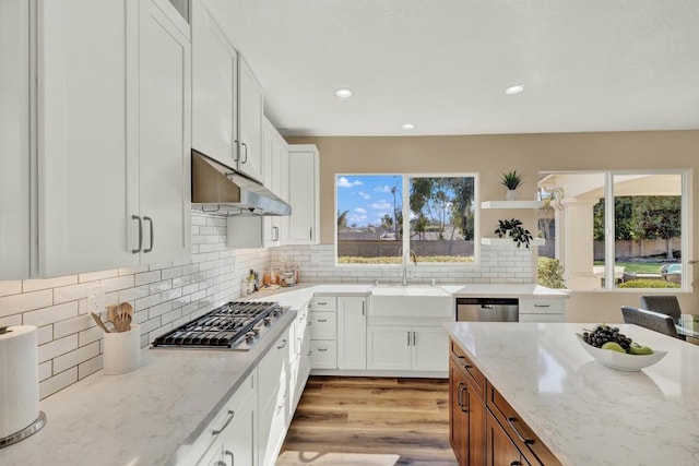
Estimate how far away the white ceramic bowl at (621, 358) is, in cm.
132.2
